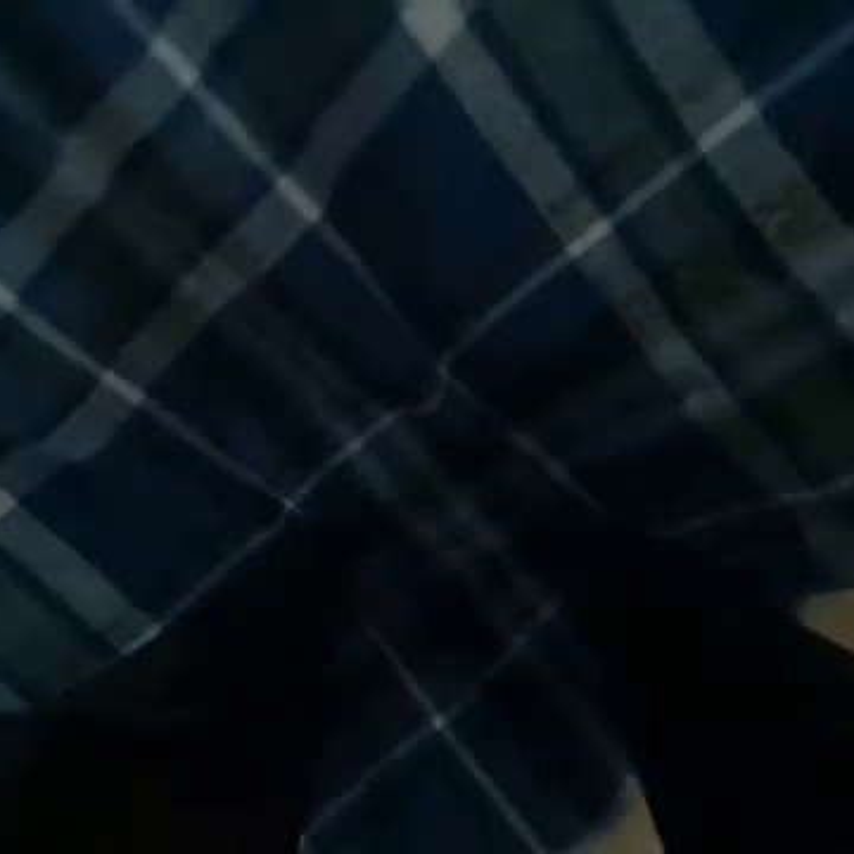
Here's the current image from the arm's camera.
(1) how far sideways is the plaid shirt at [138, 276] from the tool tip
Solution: left 4.5 cm
